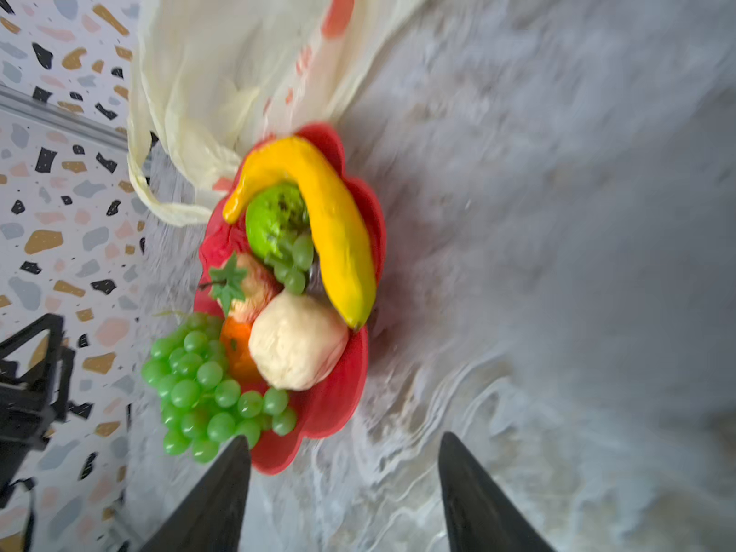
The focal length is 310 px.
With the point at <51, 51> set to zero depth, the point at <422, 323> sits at -10.9 inches.
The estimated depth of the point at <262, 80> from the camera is 15.4 inches.
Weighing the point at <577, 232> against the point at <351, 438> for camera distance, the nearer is the point at <577, 232>.
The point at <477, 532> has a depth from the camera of 2.9 inches.
